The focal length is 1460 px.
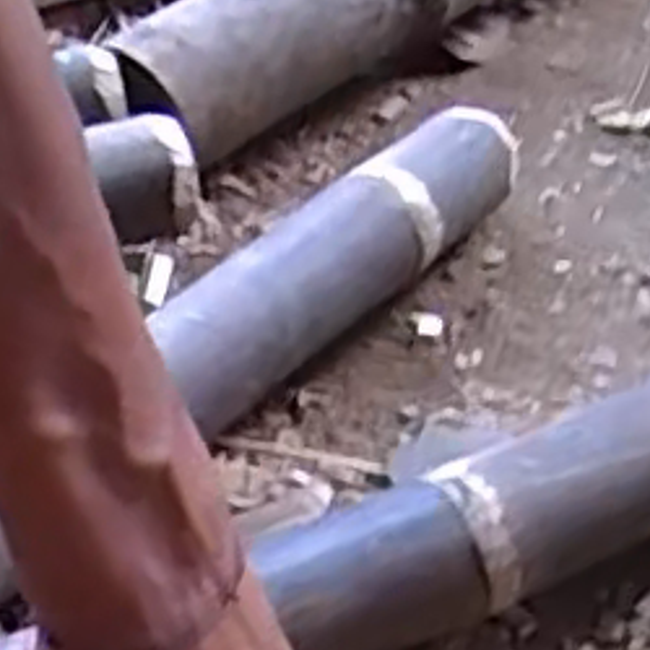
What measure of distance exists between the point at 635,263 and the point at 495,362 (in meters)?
0.096

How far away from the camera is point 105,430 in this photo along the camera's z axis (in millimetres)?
320

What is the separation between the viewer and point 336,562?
0.509 meters

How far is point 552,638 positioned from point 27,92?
1.151 feet

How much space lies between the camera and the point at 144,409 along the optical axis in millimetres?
324

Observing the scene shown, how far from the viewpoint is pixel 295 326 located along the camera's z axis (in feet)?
1.939

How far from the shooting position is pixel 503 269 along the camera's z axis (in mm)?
693

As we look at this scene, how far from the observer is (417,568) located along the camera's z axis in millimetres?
515

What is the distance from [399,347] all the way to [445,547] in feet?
0.527

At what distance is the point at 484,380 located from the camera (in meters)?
0.648

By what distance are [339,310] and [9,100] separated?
0.344 metres

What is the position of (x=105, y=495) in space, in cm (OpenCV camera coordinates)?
(-4.8, 3.7, 31.9)

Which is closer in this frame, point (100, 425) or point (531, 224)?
point (100, 425)

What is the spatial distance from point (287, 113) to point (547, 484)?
0.945 ft

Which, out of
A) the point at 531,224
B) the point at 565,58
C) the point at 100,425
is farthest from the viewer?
the point at 565,58

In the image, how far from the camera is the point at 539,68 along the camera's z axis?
0.812m

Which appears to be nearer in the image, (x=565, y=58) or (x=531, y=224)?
(x=531, y=224)

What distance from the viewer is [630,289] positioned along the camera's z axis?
0.689 meters

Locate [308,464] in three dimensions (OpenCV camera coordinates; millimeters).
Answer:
(-7, 57, 600)

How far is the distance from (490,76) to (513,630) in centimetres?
35.0

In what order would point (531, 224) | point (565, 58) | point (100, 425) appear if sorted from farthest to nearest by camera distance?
1. point (565, 58)
2. point (531, 224)
3. point (100, 425)

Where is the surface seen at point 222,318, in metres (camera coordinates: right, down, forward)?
(-0.041, -0.003, 0.579)
